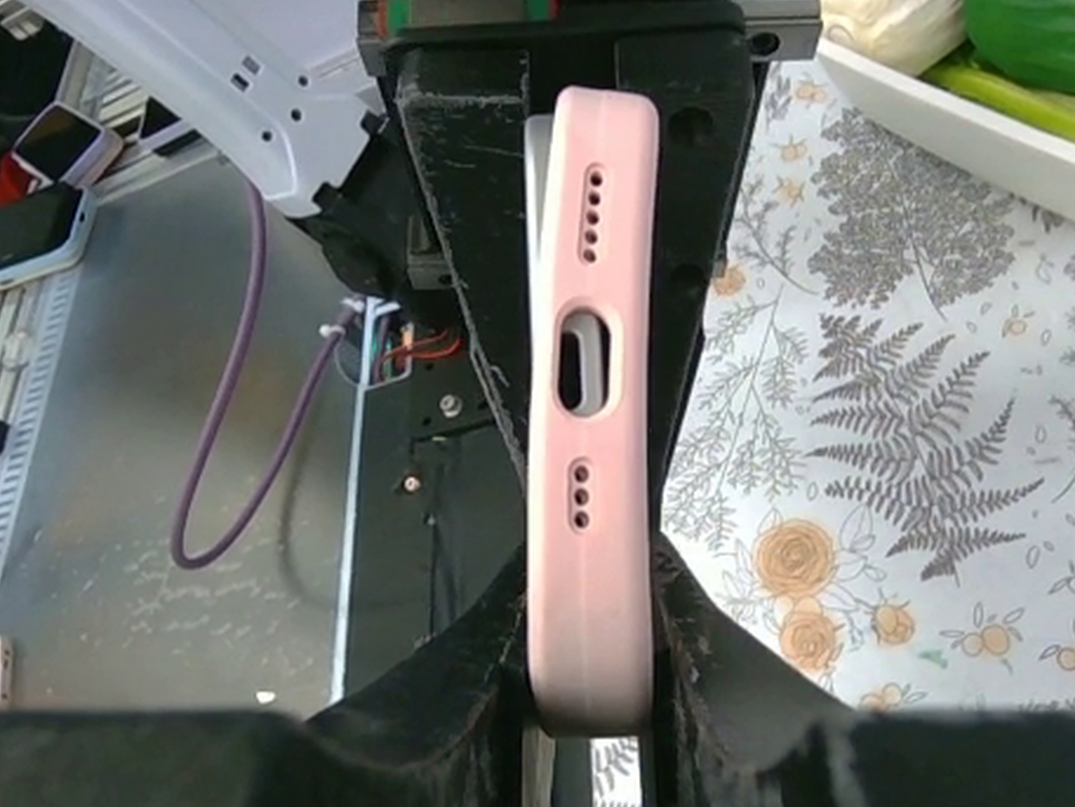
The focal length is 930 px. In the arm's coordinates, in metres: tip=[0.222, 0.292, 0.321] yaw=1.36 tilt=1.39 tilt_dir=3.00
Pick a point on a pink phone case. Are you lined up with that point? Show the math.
Pink phone case: pixel (589, 499)
Spot straight below the gripper: (870, 800)
Gap right in the picture: about 0.021 m (as if seen from straight overhead; perspective puts the point's pixel left of the landing spot)
Gap up in the picture: about -0.016 m (as if seen from straight overhead; perspective puts the point's pixel above the landing spot)
Picture right, in the arm's axes = (cos(yaw), sin(yaw)) = (cos(1.36), sin(1.36)) = (0.209, 0.978)
Picture up, in the arm's axes = (-sin(yaw), cos(yaw)) = (-0.978, 0.209)
Move = gap right * picture right + gap up * picture up = 0.021 * (0.209, 0.978) + (-0.016) * (-0.978, 0.209) = (0.020, 0.017) m
Target = tip + move = (0.222, 0.292) + (0.020, 0.017) = (0.242, 0.309) m
Distance to move = sqrt(0.020^2 + 0.017^2) = 0.026 m
Lined up (within 0.02 m)? 0.026 >= 0.02, so no
